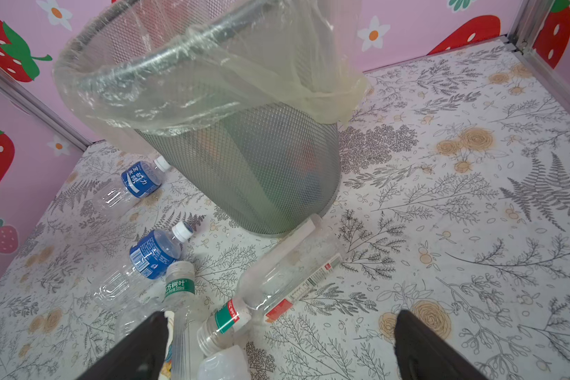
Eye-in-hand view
* **required jaw opening for the blue-labelled bottle at (119, 286) (centimeters):** 6.0
* **depth reading for the blue-labelled bottle at (119, 286) (centimeters):** 35.5
* **the blue label at (150, 258) camera distance (centimeters):** 36.0
